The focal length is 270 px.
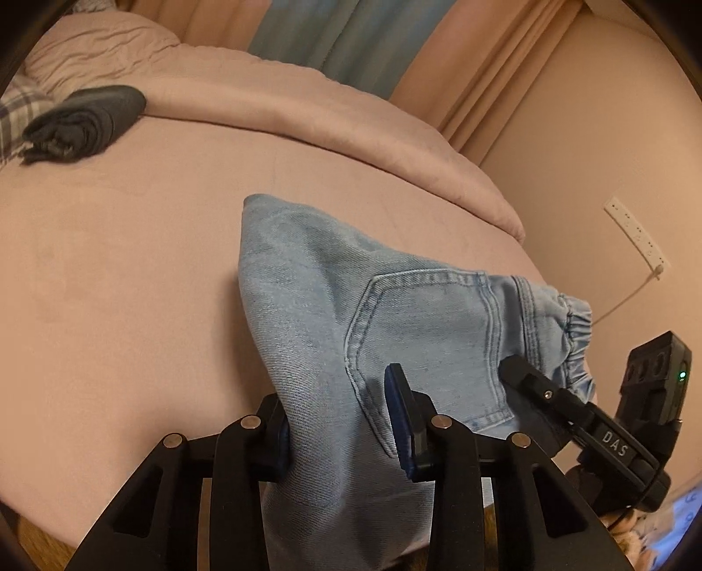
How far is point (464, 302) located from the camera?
0.154m

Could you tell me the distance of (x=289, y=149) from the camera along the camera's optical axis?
0.463 m

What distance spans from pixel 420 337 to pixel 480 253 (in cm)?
48.9

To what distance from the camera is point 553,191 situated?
0.965m

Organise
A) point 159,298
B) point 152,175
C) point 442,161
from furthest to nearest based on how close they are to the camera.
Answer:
point 442,161 > point 152,175 > point 159,298

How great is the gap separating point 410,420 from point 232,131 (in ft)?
1.840

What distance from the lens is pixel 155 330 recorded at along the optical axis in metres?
0.165

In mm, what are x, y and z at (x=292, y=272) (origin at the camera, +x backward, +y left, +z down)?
(-120, 26, -13)

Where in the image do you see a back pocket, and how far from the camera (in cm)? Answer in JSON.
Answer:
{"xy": [430, 338], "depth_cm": 14.5}

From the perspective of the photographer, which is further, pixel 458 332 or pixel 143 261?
pixel 143 261

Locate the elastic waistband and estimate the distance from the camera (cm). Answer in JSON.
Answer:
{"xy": [575, 333], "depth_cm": 13.4}

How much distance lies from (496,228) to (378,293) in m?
0.818

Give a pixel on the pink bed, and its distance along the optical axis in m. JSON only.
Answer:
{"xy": [131, 272], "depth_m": 0.179}

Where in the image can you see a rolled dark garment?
[88, 118]

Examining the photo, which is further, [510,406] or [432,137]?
[432,137]

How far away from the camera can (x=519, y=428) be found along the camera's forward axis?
5.64 inches

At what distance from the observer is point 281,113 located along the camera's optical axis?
445 millimetres

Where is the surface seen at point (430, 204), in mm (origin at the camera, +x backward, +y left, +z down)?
(-595, -190, -226)

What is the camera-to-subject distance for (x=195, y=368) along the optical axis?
0.166 metres

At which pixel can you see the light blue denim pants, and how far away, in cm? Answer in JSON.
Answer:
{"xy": [351, 316], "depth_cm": 13.1}

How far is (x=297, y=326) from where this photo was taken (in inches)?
4.07

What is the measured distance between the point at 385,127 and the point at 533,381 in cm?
71.2

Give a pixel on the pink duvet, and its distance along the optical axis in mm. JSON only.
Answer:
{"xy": [306, 105], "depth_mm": 474}
